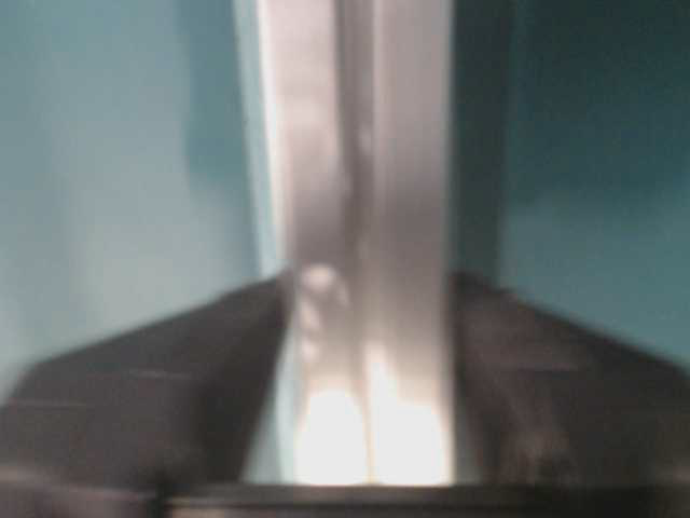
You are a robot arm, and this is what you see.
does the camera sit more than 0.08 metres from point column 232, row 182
yep

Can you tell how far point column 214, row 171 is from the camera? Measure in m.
0.172

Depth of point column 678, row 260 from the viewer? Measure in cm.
17.9

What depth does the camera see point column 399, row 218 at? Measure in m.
0.117

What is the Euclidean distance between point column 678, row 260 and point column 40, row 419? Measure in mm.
158

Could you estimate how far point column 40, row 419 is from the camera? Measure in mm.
79

